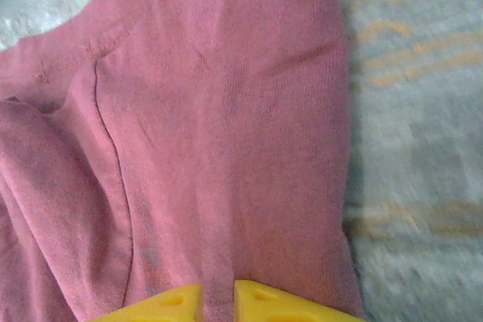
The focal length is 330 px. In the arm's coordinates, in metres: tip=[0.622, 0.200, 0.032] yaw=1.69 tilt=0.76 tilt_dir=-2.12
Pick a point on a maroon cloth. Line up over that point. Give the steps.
Maroon cloth: at (154, 145)
Spot straight below the gripper: (224, 294)
Error right in the image ≈ -0.029 m
Error up in the image ≈ 0.045 m
Image right, in the arm's axes = (cos(yaw), sin(yaw)) = (cos(1.69), sin(1.69)) = (-0.119, 0.993)
Image up, in the arm's axes = (-sin(yaw), cos(yaw)) = (-0.993, -0.119)
Move = error right * image right + error up * image up = -0.029 * (-0.119, 0.993) + 0.045 * (-0.993, -0.119) = (-0.041, -0.034) m
New position = tip + move = (0.622, 0.200) + (-0.041, -0.034) = (0.581, 0.166) m
Distance to move = sqrt((-0.041)^2 + (-0.034)^2) = 0.053 m
Lined up before the move (within 0.02 m)? 0.053 >= 0.02, so no
